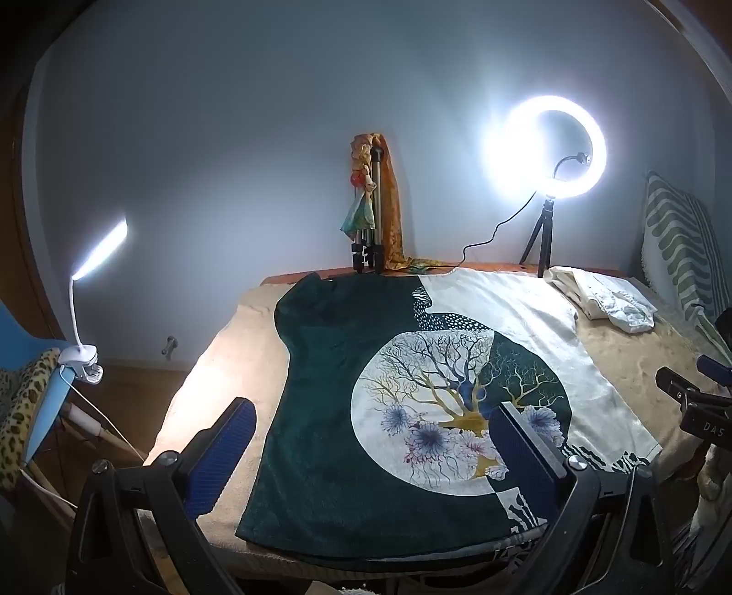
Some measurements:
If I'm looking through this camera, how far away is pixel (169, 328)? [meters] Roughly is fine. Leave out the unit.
0.78
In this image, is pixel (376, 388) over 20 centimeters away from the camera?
Yes.
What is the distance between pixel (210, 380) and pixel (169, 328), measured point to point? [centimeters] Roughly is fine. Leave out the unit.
60
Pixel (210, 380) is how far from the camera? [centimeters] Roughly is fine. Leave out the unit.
37
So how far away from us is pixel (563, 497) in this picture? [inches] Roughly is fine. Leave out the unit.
2
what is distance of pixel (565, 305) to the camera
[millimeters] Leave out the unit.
445
